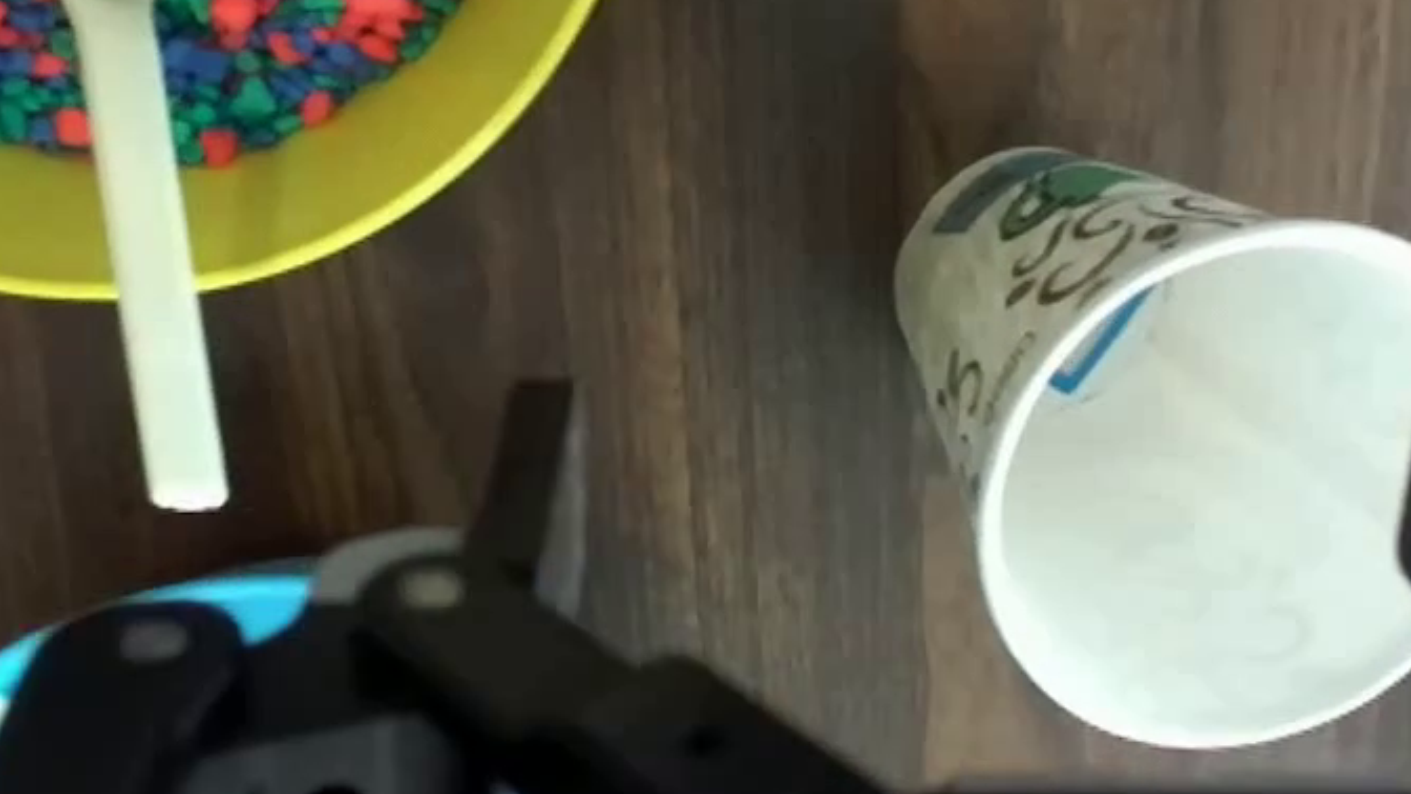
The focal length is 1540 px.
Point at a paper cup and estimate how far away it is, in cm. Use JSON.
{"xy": [1181, 347], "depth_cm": 30.6}
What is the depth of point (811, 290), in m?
0.340
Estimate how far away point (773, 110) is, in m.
0.327
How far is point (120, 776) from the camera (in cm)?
9.3
